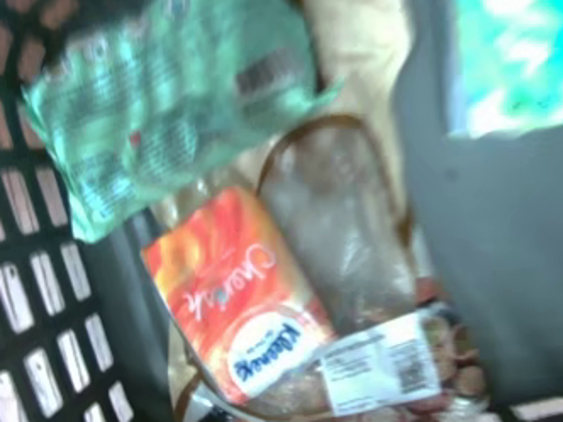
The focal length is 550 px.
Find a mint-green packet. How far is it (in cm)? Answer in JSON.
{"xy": [173, 87], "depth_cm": 21.7}
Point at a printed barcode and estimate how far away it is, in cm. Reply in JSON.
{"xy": [275, 66], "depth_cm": 20.8}
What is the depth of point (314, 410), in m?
0.249
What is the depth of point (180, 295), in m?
0.224
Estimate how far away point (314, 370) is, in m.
0.238
